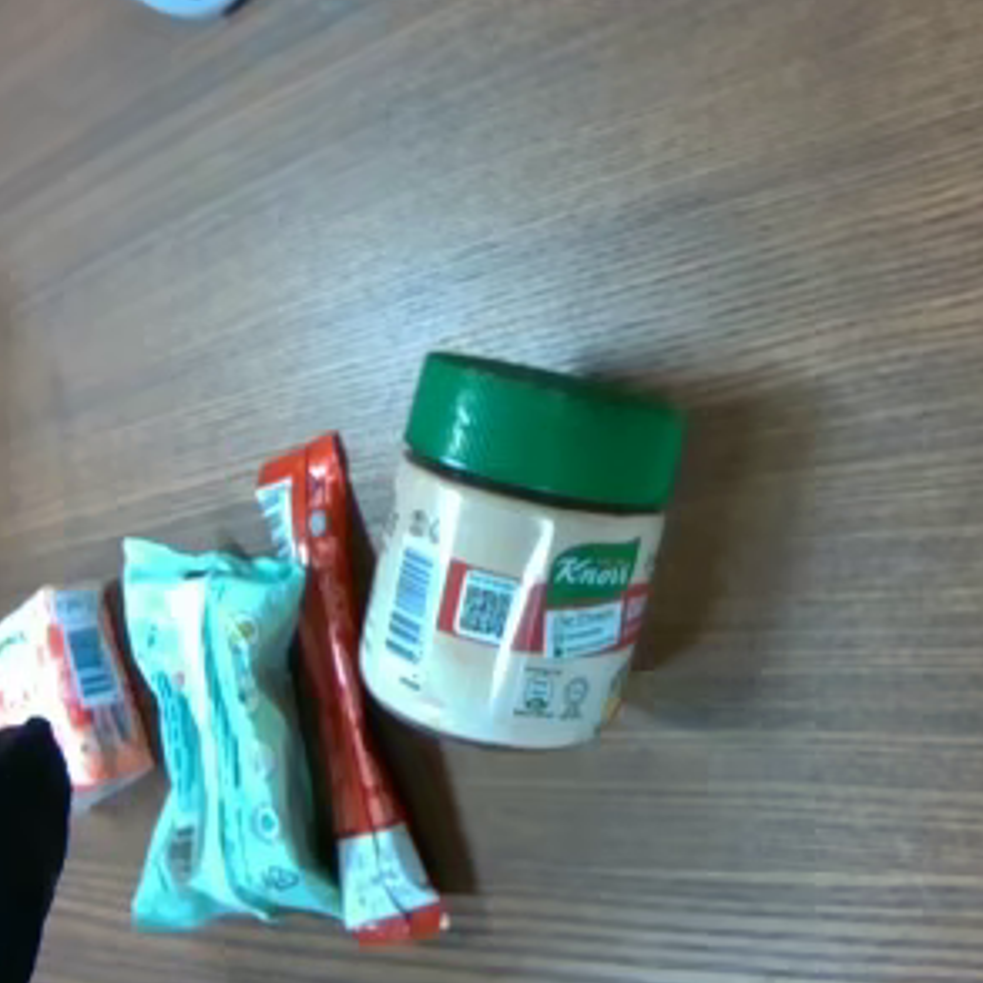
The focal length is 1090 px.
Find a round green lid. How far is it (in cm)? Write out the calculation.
Pixel: (545, 434)
Endpoints: (415, 405), (680, 462)
Size in pixels = √((680 - 415)² + (462 - 405)²) = 271 px
Real size ≈ 6.3 cm
Distance from the camera = focal length × real size / size in pixels = 1090 × 6.3 / 271 = 25.3 cm
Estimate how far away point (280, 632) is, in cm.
32.9
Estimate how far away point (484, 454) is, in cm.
24.1
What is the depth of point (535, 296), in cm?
31.7
